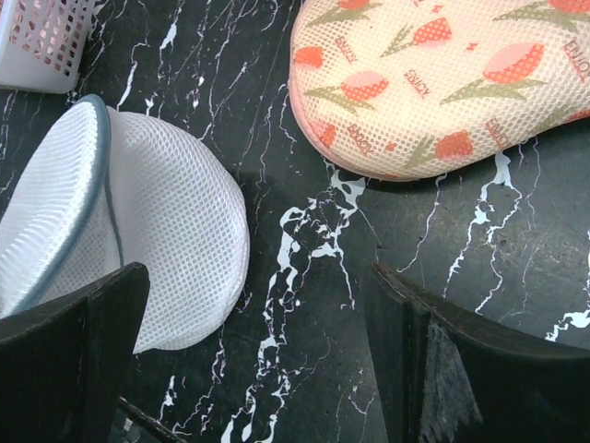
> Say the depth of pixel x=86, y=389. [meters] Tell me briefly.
The depth is 0.094 m.
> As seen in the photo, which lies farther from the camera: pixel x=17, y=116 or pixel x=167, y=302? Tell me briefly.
Pixel x=17, y=116 is more distant.
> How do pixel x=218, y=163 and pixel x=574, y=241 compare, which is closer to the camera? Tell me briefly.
Going with pixel x=574, y=241.
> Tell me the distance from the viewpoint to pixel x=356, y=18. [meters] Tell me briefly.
That's 0.267 m.
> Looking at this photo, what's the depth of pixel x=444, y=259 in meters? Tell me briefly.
I'd estimate 0.272 m.
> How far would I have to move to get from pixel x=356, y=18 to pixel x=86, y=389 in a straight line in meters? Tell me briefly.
Approximately 0.263 m.
